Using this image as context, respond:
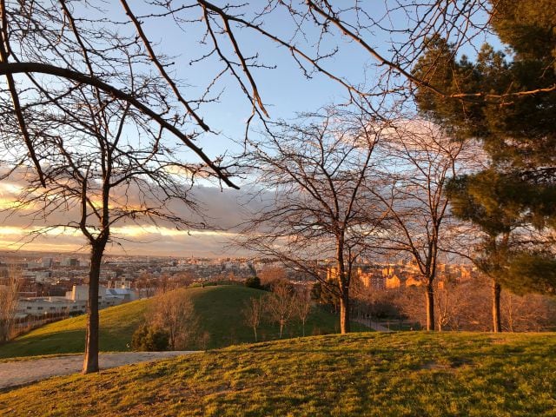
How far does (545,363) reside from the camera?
6871 mm

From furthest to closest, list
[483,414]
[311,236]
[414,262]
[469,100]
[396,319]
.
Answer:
[396,319], [414,262], [311,236], [483,414], [469,100]

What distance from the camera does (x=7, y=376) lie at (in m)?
11.2

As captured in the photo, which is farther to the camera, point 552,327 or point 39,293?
point 39,293

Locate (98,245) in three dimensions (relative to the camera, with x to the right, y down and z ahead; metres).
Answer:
(-4.37, 0.90, 9.77)

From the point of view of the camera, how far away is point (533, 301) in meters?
23.5

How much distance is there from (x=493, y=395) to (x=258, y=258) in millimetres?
6190

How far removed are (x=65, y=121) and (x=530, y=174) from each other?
10386 mm

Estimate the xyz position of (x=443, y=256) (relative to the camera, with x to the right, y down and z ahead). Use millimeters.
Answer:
(5573, 1624, 13492)

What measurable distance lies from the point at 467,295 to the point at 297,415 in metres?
22.2

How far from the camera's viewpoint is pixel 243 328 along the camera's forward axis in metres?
35.3

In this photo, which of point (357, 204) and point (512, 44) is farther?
point (357, 204)

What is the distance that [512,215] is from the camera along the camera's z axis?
28.7 feet

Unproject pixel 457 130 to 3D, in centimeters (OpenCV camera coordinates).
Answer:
(422, -183, 943)

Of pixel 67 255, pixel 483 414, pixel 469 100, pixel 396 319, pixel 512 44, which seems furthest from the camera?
pixel 396 319

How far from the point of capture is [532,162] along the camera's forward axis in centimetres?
962

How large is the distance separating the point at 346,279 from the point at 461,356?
13.5 ft

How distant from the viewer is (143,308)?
38375mm

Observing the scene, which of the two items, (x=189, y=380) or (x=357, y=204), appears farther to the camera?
(x=357, y=204)

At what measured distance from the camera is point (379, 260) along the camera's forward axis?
11.6m

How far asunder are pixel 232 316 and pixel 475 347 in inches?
1245

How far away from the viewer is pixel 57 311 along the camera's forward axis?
5006 centimetres

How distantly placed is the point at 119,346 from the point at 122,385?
72.5 feet
